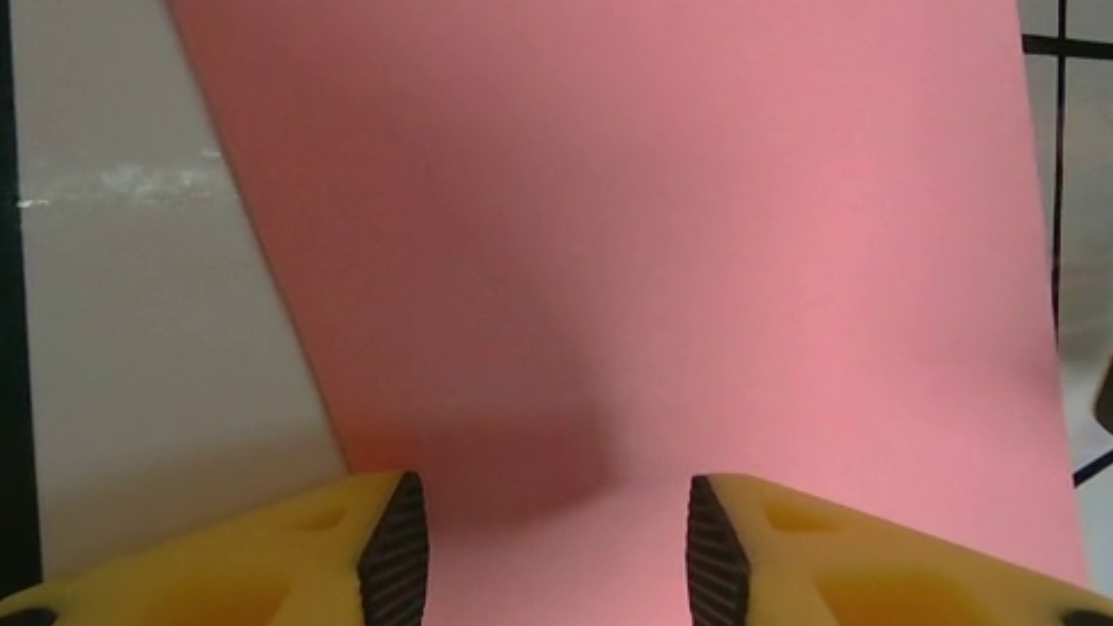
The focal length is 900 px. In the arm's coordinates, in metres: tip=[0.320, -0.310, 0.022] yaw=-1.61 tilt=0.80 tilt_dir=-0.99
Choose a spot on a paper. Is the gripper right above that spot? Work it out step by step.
Paper: pixel (572, 89)
Spot straight below the gripper: (489, 481)
Offset right in the image ≈ 0.011 m
Offset up in the image ≈ 0.045 m
Image right, in the arm's axes = (cos(yaw), sin(yaw)) = (cos(-1.61), sin(-1.61)) = (-0.039, -0.999)
Image up, in the arm's axes = (-sin(yaw), cos(yaw)) = (0.999, -0.039)
Move = offset right · image right + offset up · image up = 0.011 · (-0.039, -0.999) + 0.045 · (0.999, -0.039) = (0.045, -0.013) m
New position = tip + move = (0.320, -0.310) + (0.045, -0.013) = (0.365, -0.323) m
Length of the move = √(0.045² + (-0.013)²) = 0.047 m
Lined up (within 0.02 m)? 0.047 ≥ 0.02, so no
